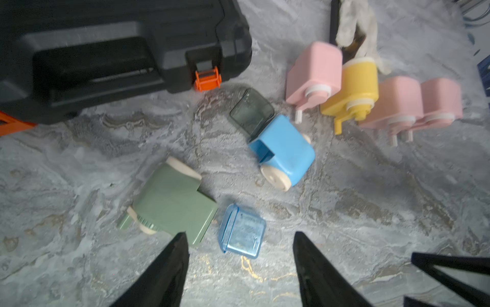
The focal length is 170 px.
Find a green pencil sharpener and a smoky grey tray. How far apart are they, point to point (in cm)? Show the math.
Green pencil sharpener: at (172, 204), depth ~ 18.4 cm
Smoky grey tray: at (252, 111), depth ~ 28.5 cm
Offset in the image plane ~ 14.4 cm
Depth offset = 28.5 - 18.4 = 10.1 cm
Straight-line distance = sqrt(offset in the image plane**2 + depth offset**2) = sqrt(14.4**2 + 10.1**2) = 17.6 cm
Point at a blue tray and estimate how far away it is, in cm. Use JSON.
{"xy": [241, 231], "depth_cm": 22.3}
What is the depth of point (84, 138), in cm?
22.5
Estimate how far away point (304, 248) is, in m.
0.083
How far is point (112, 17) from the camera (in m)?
0.184
